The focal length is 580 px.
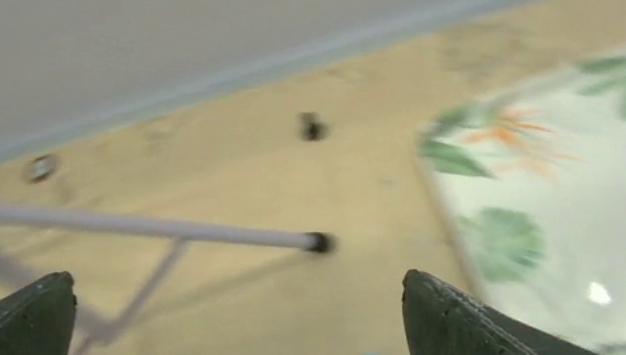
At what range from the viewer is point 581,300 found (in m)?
0.464

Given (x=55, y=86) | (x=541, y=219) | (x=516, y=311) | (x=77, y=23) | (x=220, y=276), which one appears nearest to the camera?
(x=516, y=311)

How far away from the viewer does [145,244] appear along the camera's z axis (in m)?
0.594

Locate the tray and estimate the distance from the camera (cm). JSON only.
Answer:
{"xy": [624, 180], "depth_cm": 51.2}

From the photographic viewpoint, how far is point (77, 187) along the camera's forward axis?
2.176 ft

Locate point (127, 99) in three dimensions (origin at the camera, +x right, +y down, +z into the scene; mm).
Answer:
(-233, -98, 709)

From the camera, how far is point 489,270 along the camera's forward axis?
1.621ft

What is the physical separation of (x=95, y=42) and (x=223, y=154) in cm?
19.5

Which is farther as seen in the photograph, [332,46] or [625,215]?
[332,46]

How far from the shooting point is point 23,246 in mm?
632

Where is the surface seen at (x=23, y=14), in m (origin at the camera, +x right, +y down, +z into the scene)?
(-0.312, -0.177, 0.598)

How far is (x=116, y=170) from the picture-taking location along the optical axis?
26.12 inches

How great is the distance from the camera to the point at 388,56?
2.171ft

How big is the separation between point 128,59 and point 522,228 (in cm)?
46.0

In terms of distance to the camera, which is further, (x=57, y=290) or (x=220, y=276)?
(x=220, y=276)

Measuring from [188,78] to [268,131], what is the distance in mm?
137

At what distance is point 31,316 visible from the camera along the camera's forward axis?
0.110m

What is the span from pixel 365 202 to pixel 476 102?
0.469ft
